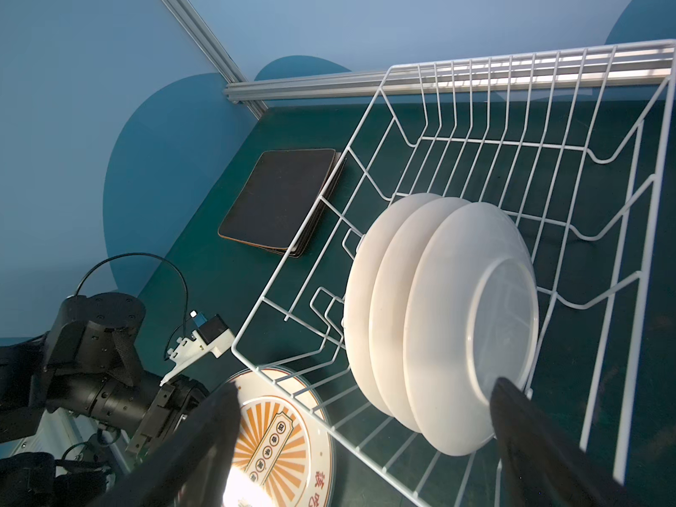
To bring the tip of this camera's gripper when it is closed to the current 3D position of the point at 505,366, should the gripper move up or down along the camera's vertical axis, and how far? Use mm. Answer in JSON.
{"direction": "down", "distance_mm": 43}

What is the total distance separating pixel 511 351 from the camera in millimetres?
237

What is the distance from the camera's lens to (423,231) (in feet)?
0.715

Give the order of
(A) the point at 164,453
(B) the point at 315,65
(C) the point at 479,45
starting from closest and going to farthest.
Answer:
(A) the point at 164,453
(C) the point at 479,45
(B) the point at 315,65

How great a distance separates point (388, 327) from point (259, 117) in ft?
2.646

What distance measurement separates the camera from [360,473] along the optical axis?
0.335 meters

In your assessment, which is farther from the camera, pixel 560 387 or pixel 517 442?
pixel 560 387

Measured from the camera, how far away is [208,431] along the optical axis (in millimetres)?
82

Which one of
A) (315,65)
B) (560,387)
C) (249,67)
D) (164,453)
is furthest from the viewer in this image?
(249,67)

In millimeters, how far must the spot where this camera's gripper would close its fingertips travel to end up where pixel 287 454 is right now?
336

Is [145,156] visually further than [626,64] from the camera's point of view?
Yes

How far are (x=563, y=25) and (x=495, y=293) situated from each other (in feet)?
1.210

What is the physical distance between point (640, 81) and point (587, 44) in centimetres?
9.2

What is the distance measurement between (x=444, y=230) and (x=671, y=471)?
10.47 inches

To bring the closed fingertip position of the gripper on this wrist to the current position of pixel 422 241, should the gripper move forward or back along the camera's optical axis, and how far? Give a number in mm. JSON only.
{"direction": "forward", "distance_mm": 116}

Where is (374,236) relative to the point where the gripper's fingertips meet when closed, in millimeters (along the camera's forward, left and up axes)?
(133, -25, 58)

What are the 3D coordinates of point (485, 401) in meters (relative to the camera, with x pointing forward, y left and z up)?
(0.213, -0.111, -0.103)

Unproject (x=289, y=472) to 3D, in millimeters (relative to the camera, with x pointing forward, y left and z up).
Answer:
(361, 56, -242)

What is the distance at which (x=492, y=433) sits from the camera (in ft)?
0.760

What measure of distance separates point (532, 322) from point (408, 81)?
38.7cm

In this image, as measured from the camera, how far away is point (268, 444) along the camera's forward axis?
1.270ft

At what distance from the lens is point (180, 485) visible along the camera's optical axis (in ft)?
0.237

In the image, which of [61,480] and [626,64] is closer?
[626,64]

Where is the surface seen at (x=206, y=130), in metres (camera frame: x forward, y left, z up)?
(0.759, 0.346, 0.308)

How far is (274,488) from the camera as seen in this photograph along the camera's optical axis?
0.362 m

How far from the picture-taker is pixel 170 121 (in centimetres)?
69.4

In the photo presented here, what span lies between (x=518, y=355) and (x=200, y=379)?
1.551 ft
